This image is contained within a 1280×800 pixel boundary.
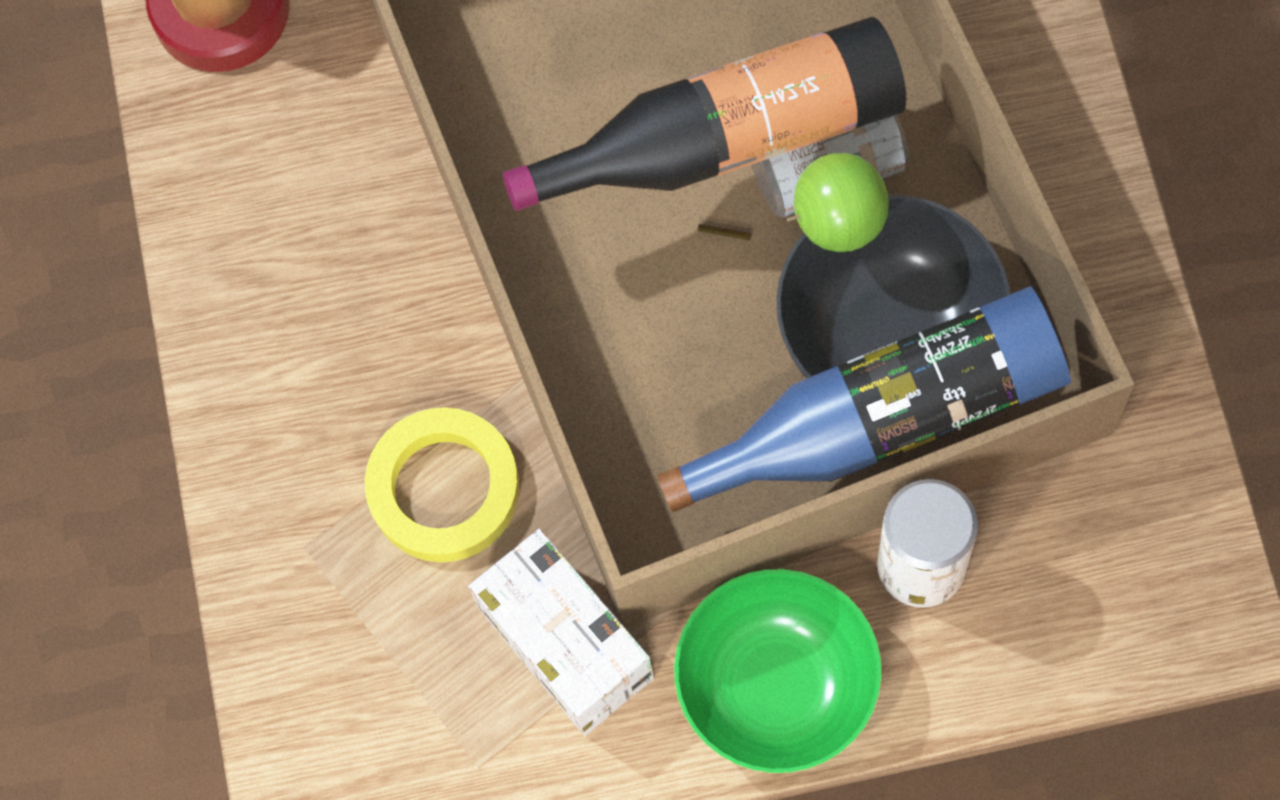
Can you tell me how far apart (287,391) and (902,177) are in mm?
510

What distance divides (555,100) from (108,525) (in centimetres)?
105.1

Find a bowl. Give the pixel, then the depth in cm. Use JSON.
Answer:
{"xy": [777, 671], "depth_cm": 189.9}

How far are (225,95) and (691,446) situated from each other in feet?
1.585

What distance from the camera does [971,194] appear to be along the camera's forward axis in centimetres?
200.9

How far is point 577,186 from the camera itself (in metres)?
1.884

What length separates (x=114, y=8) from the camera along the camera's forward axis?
6.897 ft

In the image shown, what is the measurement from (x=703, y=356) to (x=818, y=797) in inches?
35.54

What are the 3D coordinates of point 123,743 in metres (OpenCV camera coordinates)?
(-0.564, 0.375, 2.798)

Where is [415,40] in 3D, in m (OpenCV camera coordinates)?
(-0.182, -0.291, 2.074)

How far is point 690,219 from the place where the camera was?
2014mm

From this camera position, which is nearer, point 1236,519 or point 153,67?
point 1236,519

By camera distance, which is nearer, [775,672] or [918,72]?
[775,672]

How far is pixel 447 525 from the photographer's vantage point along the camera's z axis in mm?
1949

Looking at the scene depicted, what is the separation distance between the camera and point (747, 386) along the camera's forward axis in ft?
6.460

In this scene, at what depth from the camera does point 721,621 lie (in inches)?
74.65

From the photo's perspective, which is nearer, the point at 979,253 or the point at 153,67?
the point at 979,253

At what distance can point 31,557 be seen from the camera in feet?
9.412
